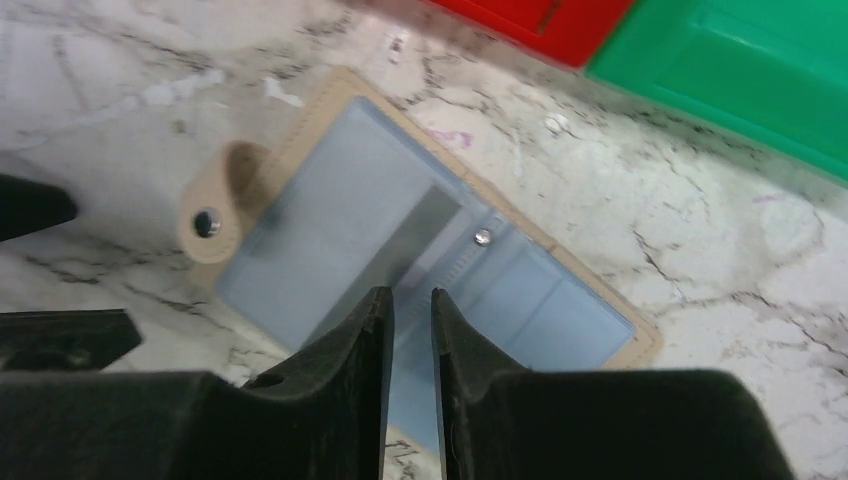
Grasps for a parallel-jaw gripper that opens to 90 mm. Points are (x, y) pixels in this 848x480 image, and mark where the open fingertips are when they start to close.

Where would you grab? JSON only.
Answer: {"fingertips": [[193, 111], [275, 281]]}

